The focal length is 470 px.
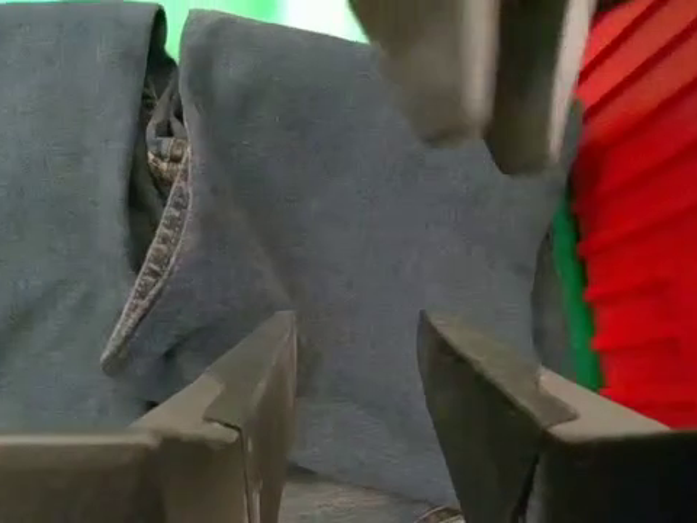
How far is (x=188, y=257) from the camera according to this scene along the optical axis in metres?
0.229

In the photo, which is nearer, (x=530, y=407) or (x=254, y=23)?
(x=530, y=407)

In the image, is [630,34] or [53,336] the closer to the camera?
[53,336]

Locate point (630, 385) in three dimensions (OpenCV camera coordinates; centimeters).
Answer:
(16.6, 7.3, 29.1)

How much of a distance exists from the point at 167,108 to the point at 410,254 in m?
0.163

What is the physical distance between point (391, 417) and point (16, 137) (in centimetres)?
24.6

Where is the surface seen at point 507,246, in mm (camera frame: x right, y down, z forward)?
(98, -9, 300)

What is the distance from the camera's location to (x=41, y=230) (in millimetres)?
221

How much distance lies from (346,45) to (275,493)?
0.911ft

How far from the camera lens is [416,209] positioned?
0.297 meters

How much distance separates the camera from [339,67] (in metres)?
0.290

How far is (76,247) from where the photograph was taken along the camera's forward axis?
0.224 metres

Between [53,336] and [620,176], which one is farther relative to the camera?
[620,176]

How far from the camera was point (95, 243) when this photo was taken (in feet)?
0.744

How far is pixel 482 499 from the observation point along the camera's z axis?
78 millimetres

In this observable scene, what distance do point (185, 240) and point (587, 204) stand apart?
27.0 centimetres

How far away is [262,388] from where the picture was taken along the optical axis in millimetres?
68

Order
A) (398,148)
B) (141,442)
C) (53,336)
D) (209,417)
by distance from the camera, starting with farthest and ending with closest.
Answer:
(398,148)
(53,336)
(209,417)
(141,442)

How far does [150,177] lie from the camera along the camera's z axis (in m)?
0.247

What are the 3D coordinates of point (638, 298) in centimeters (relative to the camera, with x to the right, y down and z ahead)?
(17.1, 2.2, 29.2)

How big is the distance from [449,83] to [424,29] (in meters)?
0.013

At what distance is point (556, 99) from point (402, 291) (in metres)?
0.174

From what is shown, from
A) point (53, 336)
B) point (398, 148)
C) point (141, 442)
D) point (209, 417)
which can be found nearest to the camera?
point (141, 442)
